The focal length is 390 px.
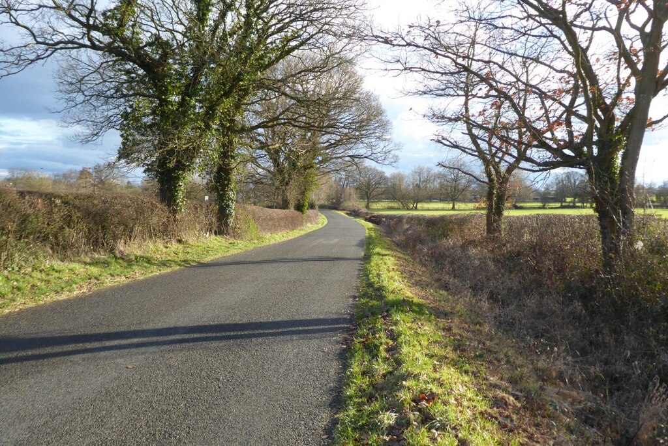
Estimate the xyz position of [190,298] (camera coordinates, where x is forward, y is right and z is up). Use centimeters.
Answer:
(737, -270, -143)

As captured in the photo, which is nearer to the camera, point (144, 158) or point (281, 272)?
point (281, 272)

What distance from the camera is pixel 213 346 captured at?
16.6ft

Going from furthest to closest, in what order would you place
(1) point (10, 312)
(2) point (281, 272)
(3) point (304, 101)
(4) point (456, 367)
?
(3) point (304, 101), (2) point (281, 272), (1) point (10, 312), (4) point (456, 367)

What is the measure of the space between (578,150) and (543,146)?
83 centimetres

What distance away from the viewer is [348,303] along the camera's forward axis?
25.3 ft

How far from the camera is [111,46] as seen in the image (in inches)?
490

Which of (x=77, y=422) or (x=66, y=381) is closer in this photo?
(x=77, y=422)

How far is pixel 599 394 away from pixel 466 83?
729 centimetres

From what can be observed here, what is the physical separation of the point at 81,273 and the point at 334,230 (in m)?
23.3

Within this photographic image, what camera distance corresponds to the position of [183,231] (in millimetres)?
14250

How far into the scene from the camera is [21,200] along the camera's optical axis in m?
7.88

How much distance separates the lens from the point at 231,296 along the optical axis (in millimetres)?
7727

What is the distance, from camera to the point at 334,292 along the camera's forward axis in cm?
861

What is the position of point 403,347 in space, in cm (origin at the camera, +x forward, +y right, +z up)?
(513, 91, -163)

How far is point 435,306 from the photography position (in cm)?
796

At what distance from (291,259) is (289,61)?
14.9m

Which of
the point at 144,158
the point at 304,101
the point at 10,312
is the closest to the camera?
the point at 10,312

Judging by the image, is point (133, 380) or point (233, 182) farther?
point (233, 182)

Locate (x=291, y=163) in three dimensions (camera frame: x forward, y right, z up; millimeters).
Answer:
(28125, -3031, 4300)

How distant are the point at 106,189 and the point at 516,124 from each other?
1263 cm

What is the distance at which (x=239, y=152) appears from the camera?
57.6 feet

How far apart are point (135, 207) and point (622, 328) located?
39.6 feet
